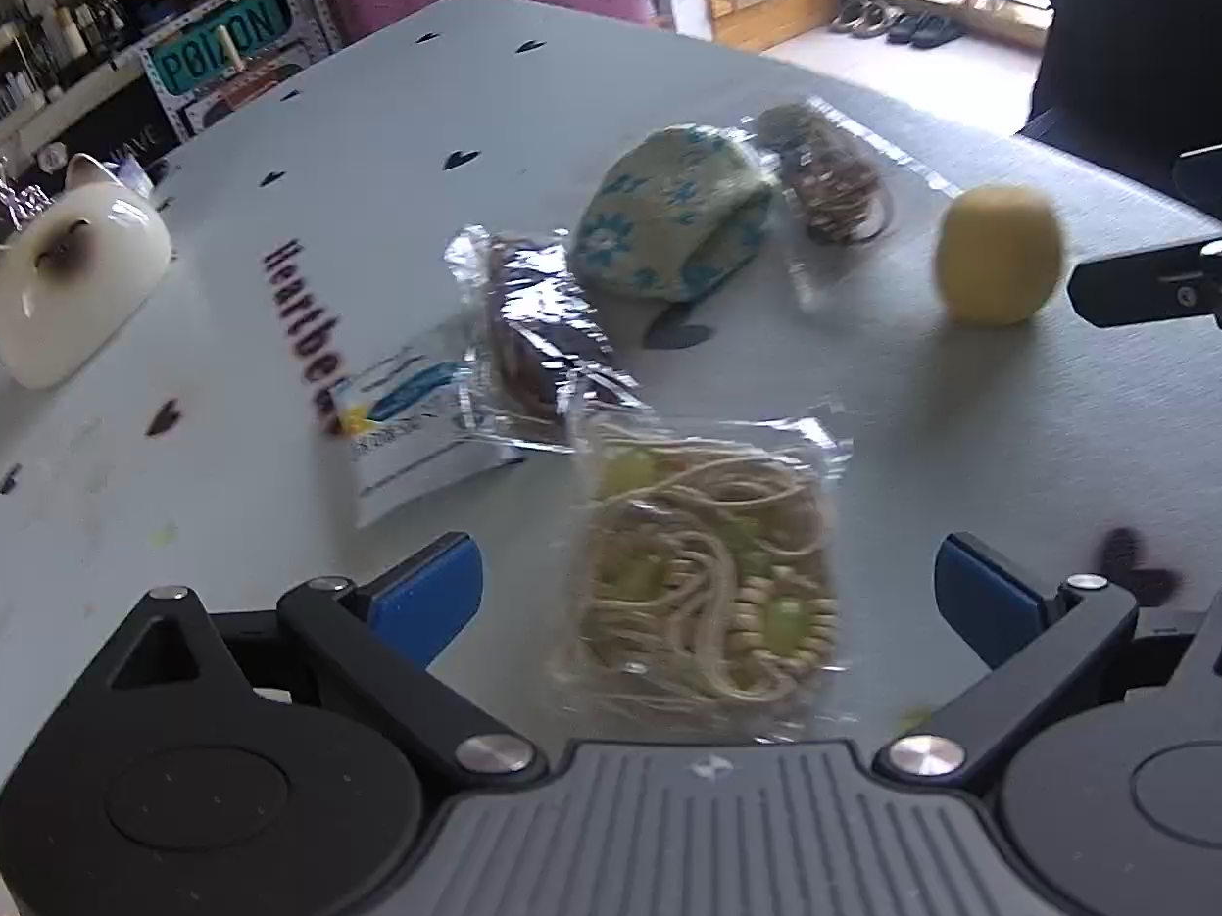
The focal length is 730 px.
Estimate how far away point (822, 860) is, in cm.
4.7
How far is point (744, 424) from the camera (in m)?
0.251
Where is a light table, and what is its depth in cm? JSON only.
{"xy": [1153, 488], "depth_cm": 20.2}
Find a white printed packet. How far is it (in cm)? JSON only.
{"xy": [413, 429], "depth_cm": 26.6}
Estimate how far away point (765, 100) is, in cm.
43.4
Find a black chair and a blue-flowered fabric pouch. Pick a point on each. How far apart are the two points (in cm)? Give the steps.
Black chair: at (1201, 0), depth ≈ 73.2 cm
Blue-flowered fabric pouch: at (672, 223), depth ≈ 29.8 cm
Difference across the image ≈ 81.6 cm
Depth difference = 73.2 − 29.8 = 43.4 cm
Distance = √(difference across the image² + depth difference²) = √(81.6² + 43.4²) = 92.4 cm
